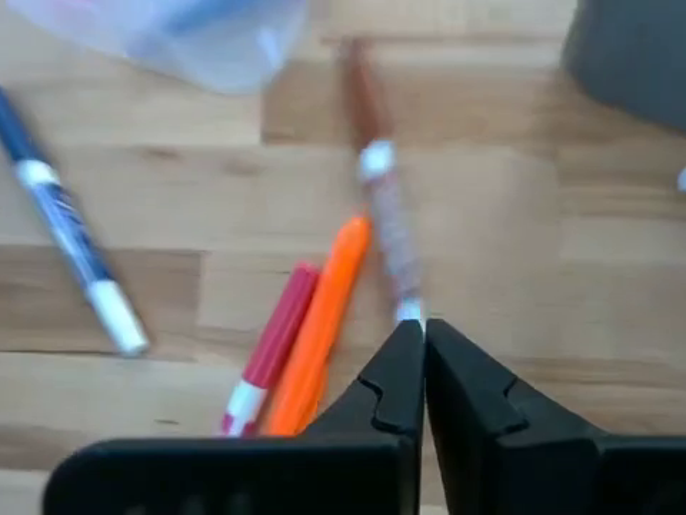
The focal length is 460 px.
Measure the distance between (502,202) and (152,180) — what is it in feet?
0.466

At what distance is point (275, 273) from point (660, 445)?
158mm

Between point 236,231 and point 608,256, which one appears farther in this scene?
point 236,231

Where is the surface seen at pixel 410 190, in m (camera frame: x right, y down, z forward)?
(0.027, -0.026, 0.179)

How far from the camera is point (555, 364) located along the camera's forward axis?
16.0 centimetres

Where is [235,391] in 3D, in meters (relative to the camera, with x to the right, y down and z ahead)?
(-0.039, 0.049, 0.174)

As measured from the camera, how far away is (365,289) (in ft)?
0.577

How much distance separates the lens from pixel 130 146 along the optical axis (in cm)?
20.2

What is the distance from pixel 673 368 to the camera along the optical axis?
15.3 cm

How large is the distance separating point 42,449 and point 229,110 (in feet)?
0.497

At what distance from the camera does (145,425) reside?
181 millimetres

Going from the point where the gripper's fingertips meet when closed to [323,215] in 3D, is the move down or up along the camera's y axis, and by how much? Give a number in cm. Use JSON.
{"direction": "up", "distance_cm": 3.5}

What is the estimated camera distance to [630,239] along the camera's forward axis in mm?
162

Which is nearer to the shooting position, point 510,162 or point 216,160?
point 510,162

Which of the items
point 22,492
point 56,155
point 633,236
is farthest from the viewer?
point 56,155

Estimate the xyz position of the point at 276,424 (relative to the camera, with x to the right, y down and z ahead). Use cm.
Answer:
(-2.3, 5.9, 16.6)

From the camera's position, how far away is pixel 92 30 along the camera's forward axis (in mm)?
215

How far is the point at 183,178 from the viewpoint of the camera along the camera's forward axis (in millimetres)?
196

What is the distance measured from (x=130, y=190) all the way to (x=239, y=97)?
59 millimetres

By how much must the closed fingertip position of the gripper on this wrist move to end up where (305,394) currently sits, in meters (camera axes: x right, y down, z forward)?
(-0.033, 0.030, 0.058)

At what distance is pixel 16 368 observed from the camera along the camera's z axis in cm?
19.4

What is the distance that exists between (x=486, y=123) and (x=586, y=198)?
0.157 feet

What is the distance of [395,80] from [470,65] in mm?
31

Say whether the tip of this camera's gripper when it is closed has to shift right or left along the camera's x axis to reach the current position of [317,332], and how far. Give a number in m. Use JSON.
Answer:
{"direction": "left", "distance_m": 0.028}

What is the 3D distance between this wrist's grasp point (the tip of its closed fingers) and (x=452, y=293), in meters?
0.066

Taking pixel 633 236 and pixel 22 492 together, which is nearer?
pixel 633 236

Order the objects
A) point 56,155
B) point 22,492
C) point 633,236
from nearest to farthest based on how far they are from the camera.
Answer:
point 633,236
point 22,492
point 56,155
